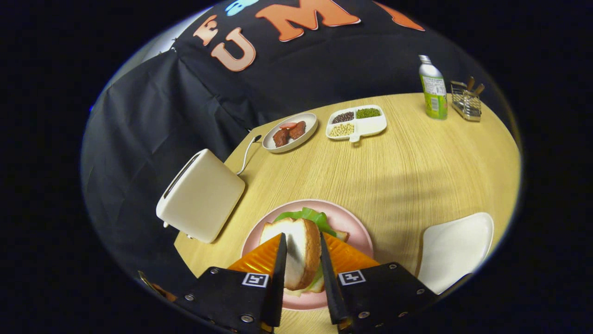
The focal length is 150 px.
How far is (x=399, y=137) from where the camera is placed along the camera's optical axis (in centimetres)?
26.9

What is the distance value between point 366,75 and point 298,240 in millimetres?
659

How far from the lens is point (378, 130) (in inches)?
11.64

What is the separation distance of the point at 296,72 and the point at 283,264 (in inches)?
30.27

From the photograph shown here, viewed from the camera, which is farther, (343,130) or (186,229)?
(343,130)

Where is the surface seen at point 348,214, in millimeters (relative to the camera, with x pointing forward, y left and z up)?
(183, -62, -61)

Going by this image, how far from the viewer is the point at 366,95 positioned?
1.703 feet

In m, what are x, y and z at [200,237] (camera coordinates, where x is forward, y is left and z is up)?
(0.263, 0.230, -0.170)

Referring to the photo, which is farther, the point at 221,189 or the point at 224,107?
the point at 224,107

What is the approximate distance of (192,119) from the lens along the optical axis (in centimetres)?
80.7

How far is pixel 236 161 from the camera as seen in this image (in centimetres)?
56.9

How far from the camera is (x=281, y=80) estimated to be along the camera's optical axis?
631mm

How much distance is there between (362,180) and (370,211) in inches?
2.73

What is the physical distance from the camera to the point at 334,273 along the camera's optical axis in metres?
0.072

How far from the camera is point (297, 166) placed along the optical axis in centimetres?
36.5

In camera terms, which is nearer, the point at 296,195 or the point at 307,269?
the point at 307,269

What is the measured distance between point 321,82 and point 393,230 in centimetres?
68.5

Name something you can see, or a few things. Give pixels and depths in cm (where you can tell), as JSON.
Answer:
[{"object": "green bottle", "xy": [434, 88]}, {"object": "pink plate", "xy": [356, 231], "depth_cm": 17.1}, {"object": "wooden table", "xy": [407, 163], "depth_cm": 22.3}, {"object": "white toaster", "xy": [202, 194], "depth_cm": 27.6}, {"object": "wire rack", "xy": [466, 102]}, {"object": "white tray", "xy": [457, 248]}]
